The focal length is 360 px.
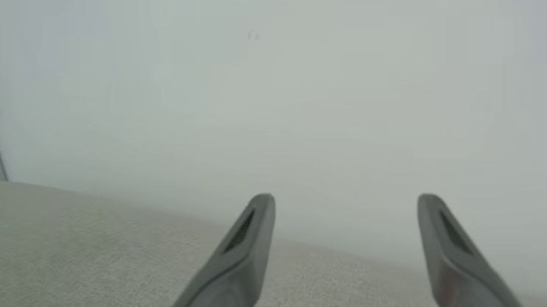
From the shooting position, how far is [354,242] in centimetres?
61.6

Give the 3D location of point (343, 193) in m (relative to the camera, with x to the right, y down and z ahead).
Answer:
(0.118, 0.067, 0.601)

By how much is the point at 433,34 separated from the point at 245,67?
296 mm

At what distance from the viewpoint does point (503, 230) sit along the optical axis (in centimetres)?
50.1

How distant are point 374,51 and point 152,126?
0.44m

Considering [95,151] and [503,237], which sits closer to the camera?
[503,237]

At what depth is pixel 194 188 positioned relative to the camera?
2.411 ft

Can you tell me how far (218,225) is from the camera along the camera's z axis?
0.54 m

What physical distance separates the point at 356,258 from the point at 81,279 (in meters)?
0.31

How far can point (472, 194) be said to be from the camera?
1.668ft

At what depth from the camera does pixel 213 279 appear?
0.262ft

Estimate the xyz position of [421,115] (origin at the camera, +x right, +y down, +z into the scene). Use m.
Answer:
(0.217, -0.059, 0.514)

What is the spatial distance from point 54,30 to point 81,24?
73 millimetres

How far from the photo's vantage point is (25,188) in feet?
2.14

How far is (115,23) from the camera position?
70.7 centimetres

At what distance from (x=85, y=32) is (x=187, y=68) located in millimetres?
223

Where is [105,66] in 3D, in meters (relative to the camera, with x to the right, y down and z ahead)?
(-0.305, -0.159, 0.745)

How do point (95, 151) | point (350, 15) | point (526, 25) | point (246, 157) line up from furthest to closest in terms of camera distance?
point (95, 151) > point (246, 157) > point (350, 15) > point (526, 25)

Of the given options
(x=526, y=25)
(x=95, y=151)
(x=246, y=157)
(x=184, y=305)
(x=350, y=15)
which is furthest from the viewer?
(x=95, y=151)

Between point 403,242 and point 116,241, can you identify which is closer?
point 116,241

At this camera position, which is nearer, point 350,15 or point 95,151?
point 350,15

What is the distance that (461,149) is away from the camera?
19.69 inches

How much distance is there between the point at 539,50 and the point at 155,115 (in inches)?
25.09
